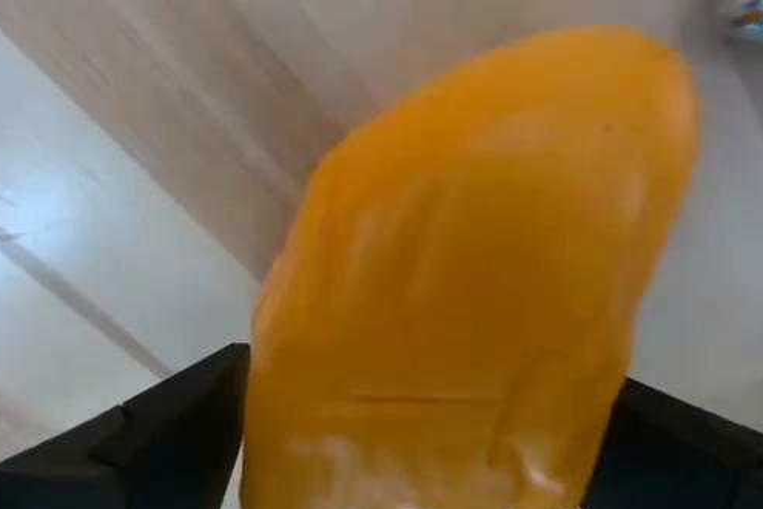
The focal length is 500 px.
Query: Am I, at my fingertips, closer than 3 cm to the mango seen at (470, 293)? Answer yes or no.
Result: No
